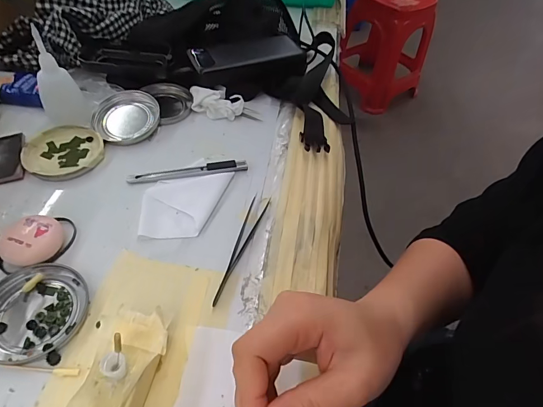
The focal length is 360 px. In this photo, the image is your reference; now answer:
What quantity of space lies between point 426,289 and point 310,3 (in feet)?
2.021

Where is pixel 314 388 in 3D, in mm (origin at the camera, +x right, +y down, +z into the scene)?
(22, 97, 189)

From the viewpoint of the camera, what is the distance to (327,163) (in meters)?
0.411

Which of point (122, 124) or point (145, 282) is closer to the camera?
point (145, 282)

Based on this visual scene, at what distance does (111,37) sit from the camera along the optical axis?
1.673ft

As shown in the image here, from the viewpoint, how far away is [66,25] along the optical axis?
17.47 inches

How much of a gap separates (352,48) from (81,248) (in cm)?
207.1

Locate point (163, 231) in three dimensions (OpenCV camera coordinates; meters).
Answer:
(-0.103, 0.026, 0.340)

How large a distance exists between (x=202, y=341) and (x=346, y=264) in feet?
3.081

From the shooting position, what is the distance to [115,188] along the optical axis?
36.9cm

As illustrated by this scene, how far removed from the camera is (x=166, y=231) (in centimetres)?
34.0

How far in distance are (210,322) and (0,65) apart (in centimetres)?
44.4

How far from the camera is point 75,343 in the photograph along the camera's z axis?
0.884ft

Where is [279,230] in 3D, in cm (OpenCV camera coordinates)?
(0.8, 2.6, 34.8)

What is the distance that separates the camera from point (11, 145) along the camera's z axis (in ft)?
1.273

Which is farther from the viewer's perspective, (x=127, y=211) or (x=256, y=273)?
(x=127, y=211)

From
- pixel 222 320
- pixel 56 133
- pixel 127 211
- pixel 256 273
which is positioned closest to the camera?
pixel 222 320

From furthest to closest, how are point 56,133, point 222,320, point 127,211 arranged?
point 56,133
point 127,211
point 222,320

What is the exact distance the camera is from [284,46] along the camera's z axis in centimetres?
49.1

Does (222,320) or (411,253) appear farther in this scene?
(411,253)

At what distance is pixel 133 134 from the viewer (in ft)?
1.393

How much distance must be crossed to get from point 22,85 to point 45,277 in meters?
0.285

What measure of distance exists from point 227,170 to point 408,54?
68.36 inches
